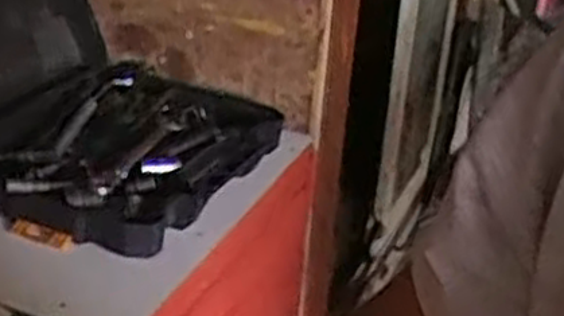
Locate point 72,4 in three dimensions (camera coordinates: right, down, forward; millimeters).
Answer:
(-329, -242, 1532)

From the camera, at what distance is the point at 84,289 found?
1132mm

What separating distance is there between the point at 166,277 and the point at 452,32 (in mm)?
1467

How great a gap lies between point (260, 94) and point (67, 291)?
20.85 inches

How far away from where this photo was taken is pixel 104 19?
158.7 cm

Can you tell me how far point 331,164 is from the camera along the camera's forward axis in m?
1.700

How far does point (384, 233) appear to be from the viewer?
2.310 metres

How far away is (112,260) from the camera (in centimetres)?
118.9

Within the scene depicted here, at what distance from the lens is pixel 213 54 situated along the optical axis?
5.064ft

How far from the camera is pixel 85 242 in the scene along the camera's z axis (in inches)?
48.18

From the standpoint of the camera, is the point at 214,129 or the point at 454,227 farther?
the point at 214,129

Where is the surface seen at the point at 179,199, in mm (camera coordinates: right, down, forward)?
(-132, 54, 1274)

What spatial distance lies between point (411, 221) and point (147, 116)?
1.117m

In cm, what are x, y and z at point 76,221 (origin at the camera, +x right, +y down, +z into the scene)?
(-25.8, 7.9, 121.7)

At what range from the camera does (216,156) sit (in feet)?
4.461

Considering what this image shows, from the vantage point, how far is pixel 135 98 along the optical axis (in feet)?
4.847

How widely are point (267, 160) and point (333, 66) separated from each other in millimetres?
234

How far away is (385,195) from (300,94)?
79.8 cm

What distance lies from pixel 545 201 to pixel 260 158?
1082mm

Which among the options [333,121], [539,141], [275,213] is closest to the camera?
[539,141]

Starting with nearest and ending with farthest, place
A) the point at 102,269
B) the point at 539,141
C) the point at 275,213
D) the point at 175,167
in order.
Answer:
1. the point at 539,141
2. the point at 102,269
3. the point at 175,167
4. the point at 275,213

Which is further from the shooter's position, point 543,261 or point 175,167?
point 175,167
